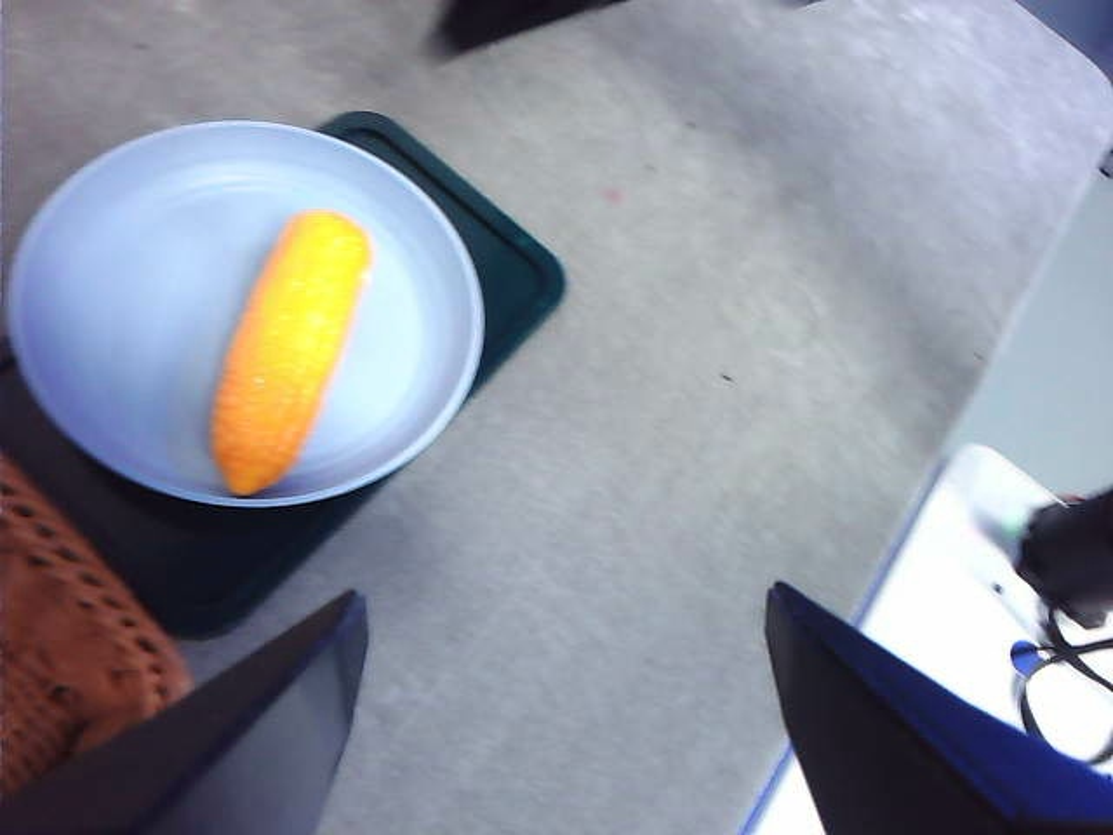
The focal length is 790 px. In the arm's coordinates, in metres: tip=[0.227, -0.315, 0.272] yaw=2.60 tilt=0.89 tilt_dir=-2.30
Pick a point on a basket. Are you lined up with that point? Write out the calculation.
Basket: pixel (63, 653)
Where the gripper would land if lowered straight down: (442, 769)
Offset right in the picture ≈ -0.143 m
Offset up in the picture ≈ 0.033 m
Picture right, in the arm's axes = (cos(yaw), sin(yaw)) = (cos(2.60), sin(2.60)) = (-0.857, 0.516)
Picture up, in the arm's axes = (-sin(yaw), cos(yaw)) = (-0.516, -0.857)
Move = offset right · picture right + offset up · picture up = -0.143 · (-0.857, 0.516) + 0.033 · (-0.516, -0.857) = (0.106, -0.102) m
Target = tip + move = (0.227, -0.315) + (0.106, -0.102) = (0.333, -0.417) m
Length of the move = √(0.106² + (-0.102)²) = 0.147 m
Lined up (within 0.02 m)? 0.147 ≥ 0.02, so no
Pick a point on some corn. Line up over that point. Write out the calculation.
Corn: pixel (291, 348)
Where the gripper would land if lowered straight down: (442, 769)
Offset right in the picture ≈ -0.083 m
Offset up in the picture ≈ 0.166 m
Picture right, in the arm's axes = (cos(yaw), sin(yaw)) = (cos(2.60), sin(2.60)) = (-0.857, 0.516)
Picture up, in the arm's axes = (-sin(yaw), cos(yaw)) = (-0.516, -0.857)
Move = offset right · picture right + offset up · picture up = -0.083 · (-0.857, 0.516) + 0.166 · (-0.516, -0.857) = (-0.015, -0.185) m
Target = tip + move = (0.227, -0.315) + (-0.015, -0.185) = (0.212, -0.500) m
Length of the move = √((-0.015)² + (-0.185)²) = 0.186 m
Lined up to begin with (within 0.02 m)? 0.186 ≥ 0.02, so no
